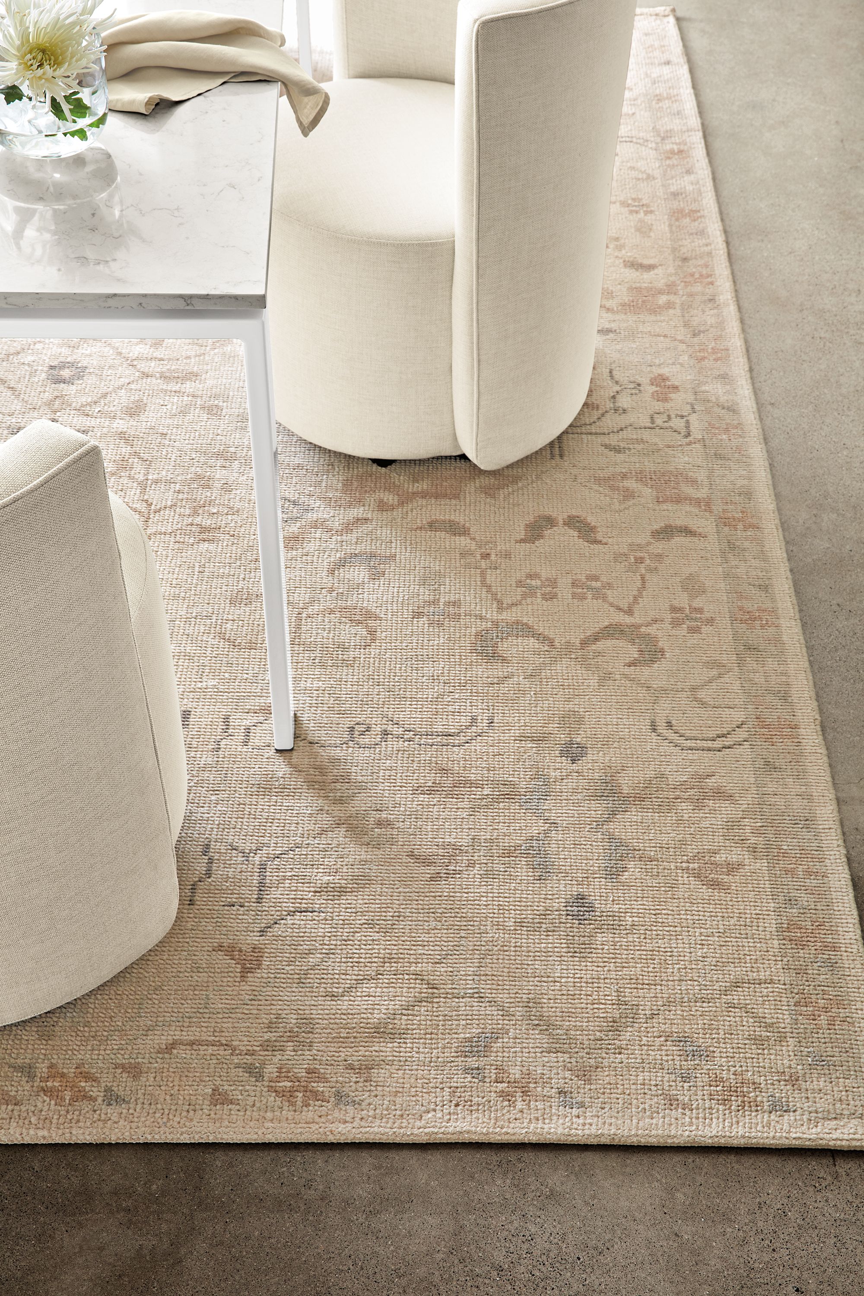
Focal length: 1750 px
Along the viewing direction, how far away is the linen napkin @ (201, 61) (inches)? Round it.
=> The linen napkin @ (201, 61) sits about 97 in away.
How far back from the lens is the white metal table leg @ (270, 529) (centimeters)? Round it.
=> The camera is 233 cm from the white metal table leg @ (270, 529).
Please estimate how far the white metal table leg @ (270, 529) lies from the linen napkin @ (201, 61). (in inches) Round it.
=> Roughly 27 in.
